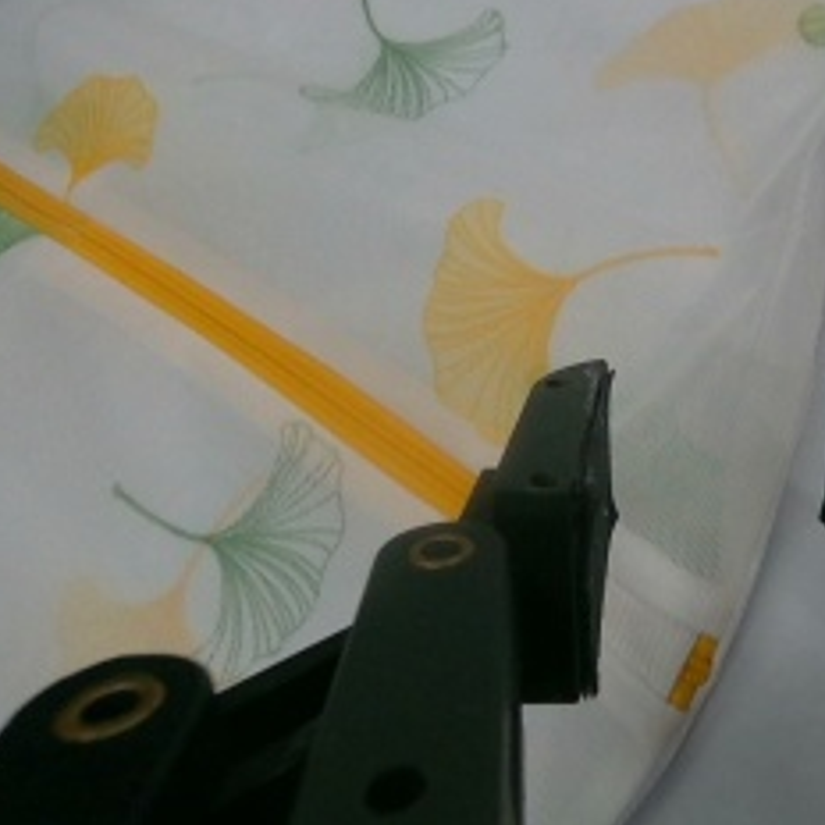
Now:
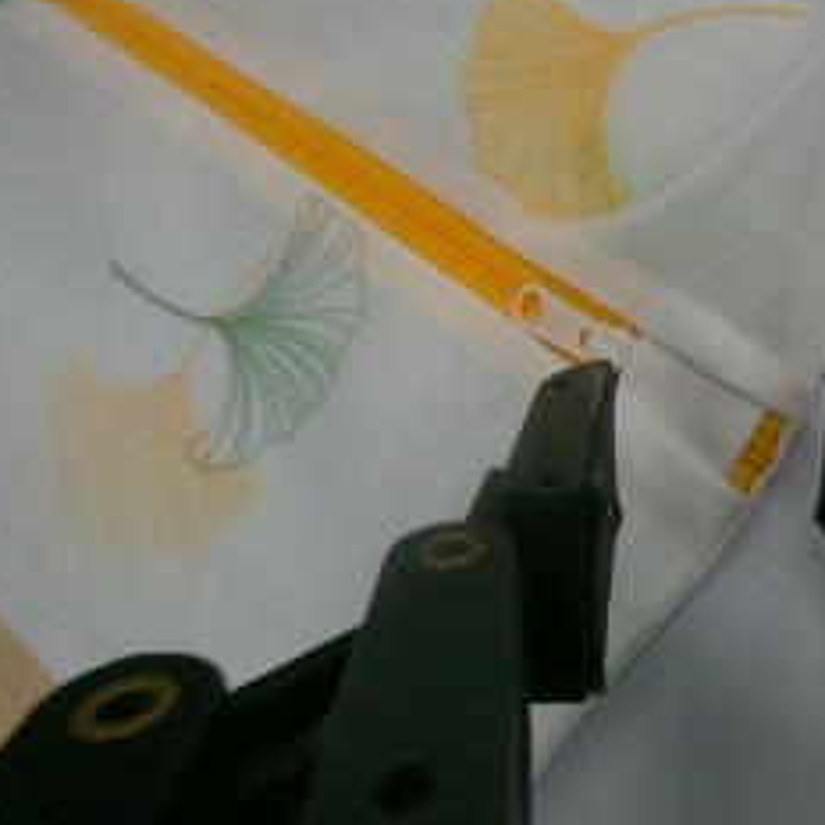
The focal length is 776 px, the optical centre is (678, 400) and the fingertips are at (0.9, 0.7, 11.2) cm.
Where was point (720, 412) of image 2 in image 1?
[658, 638]
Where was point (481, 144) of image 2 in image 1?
[443, 379]
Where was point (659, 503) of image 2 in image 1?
[614, 717]
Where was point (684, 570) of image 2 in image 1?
[635, 785]
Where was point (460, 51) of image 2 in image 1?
[423, 293]
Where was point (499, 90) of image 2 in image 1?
[457, 330]
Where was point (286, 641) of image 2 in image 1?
out of view
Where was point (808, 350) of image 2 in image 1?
[736, 573]
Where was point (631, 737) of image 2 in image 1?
out of view
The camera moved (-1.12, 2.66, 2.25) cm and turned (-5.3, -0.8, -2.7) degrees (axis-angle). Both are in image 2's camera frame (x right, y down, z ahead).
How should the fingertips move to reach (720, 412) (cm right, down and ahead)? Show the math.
Match in image 1: (658, 638)
Lens distortion: small
With the camera's turn undone = (658, 638) rotated by (5.3, 0.8, 2.7) degrees = (660, 560)
Disparity in y = 560 - 412 = 148 px
Pixels from centre = 560 - 400 = 160 px
Depth = (focal length * move down - pixels from centre * move ahead) / disparity = (776 * 2.66 - 160 * 2.25) / 148 = (2064.16 - 360) / 148 = 1704.16 / 148 = 11.5 cm
Right of the camera = (x - centre x) * depth / focal length = (720 - 678) * 11.5 / 776 = 0.6 cm
Down from the camera = (y - centre y) * depth / focal length = (412 - 400) * 11.5 / 776 = 0.2 cm
From the fingertips = (right, down, depth) - fingertips = (0.6, 0.2, 11.5) - (0.9, 0.7, 11.2) = (-0.3, -0.5, 0.3) cm
Between the fingers? yes
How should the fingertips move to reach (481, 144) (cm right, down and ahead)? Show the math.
Match in image 1: (443, 379)
Lens distortion: small
With the camera's turn undone = (443, 379) rotated by (5.3, 0.8, 2.7) degrees = (456, 296)
Disparity in y = 296 - 144 = 152 px
Pixels from centre = 296 - 400 = -104 px
Depth = (focal length * move down - pixels from centre * move ahead) / disparity = (776 * 2.66 - (-104) * 2.25) / 152 = (2064.16 - (-234)) / 152 = 2298.16 / 152 = 15.1 cm
Right of the camera = (x - centre x) * depth / focal length = (481 - 678) * 15.1 / 776 = -3.8 cm
Down from the camera = (y - centre y) * depth / focal length = (144 - 400) * 15.1 / 776 = -5.0 cm
From the fingertips = (right, down, depth) - fingertips = (-3.8, -5.0, 15.1) - (0.9, 0.7, 11.2) = (-4.7, -5.7, 3.9) cm
Between the fingers? no
